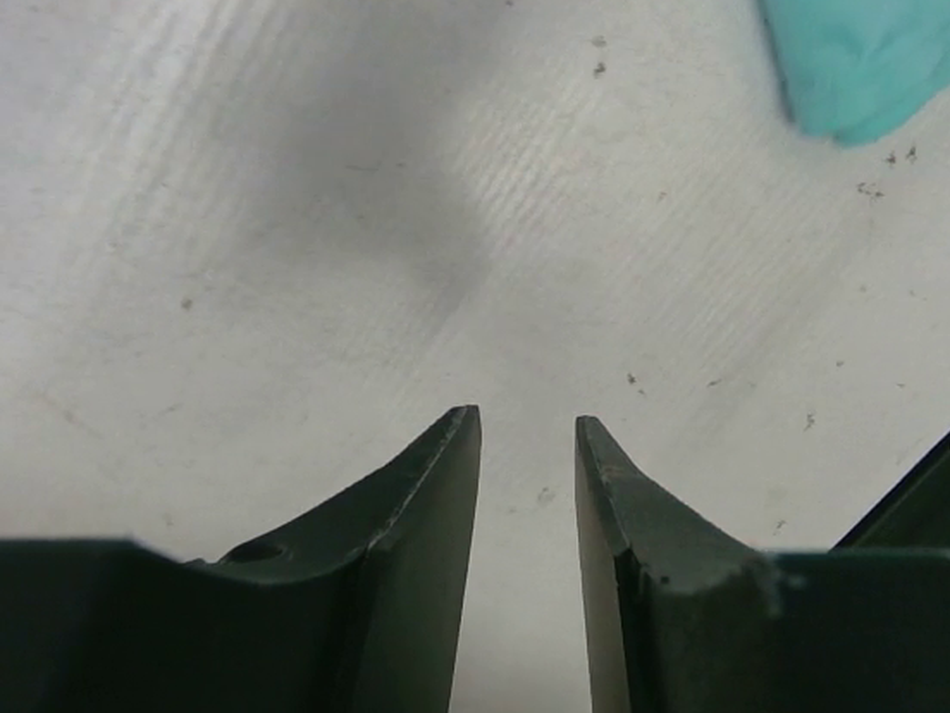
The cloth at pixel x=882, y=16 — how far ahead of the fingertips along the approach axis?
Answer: 11.3 centimeters
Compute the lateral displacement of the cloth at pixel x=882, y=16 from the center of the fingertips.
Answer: 9.8 centimeters right
